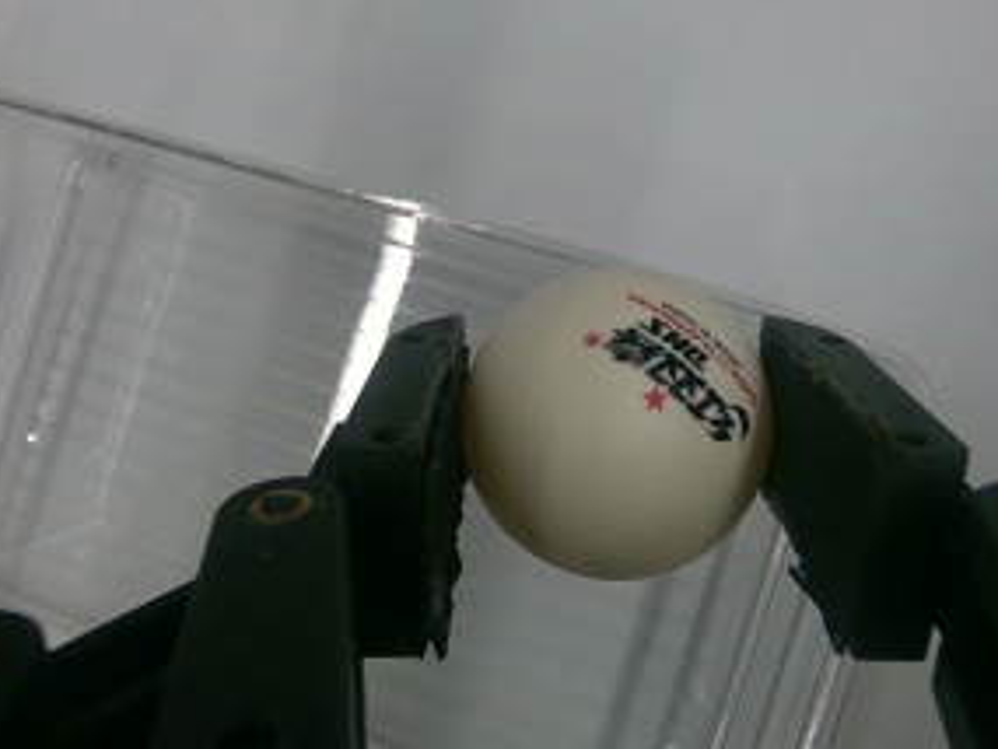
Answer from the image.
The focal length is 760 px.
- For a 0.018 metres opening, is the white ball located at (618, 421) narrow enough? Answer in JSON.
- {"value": false}
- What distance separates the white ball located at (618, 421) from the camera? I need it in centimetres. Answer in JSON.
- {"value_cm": 7.1}
